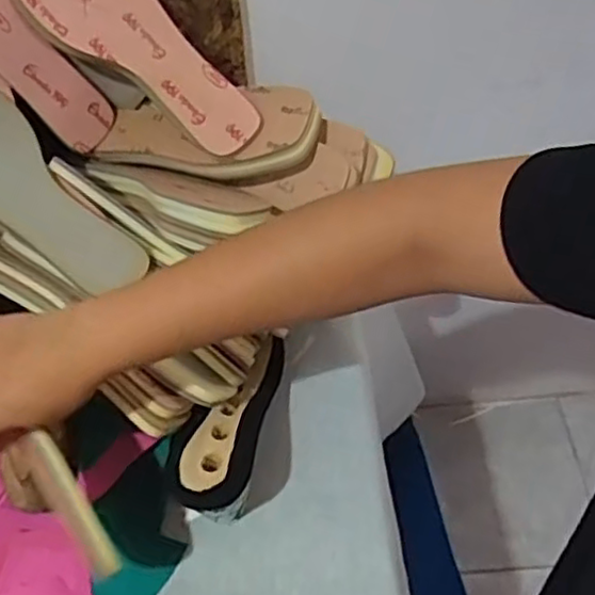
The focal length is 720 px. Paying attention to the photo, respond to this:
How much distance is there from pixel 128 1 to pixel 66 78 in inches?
3.63

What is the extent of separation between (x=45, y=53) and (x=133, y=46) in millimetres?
83

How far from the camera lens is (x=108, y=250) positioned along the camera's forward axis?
576mm

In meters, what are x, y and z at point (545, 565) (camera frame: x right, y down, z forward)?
(0.421, 0.453, 1.266)

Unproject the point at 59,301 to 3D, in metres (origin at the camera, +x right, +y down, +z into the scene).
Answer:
(-0.191, 0.002, 0.573)

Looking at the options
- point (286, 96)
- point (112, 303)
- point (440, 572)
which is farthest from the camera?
point (440, 572)

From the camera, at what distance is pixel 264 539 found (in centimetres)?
57.8

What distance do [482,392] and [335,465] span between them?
879mm

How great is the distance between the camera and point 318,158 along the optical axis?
24.86 inches

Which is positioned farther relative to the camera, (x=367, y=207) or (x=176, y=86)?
(x=176, y=86)

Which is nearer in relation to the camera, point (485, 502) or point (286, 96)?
point (286, 96)

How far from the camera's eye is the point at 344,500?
59.8cm

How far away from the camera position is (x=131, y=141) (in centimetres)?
64.8

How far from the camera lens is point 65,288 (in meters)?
0.573

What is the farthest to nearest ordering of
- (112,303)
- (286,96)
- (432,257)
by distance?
1. (286,96)
2. (112,303)
3. (432,257)

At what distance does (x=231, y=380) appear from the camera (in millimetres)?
556

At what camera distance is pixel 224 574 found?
56.5 centimetres

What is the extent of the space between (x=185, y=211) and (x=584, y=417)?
108.1cm

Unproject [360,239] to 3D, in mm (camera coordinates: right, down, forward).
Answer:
(33, -31, 376)

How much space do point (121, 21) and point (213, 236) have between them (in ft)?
0.645

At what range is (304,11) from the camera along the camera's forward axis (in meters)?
0.712

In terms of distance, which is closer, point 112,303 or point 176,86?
point 112,303

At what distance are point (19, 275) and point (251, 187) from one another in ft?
0.701
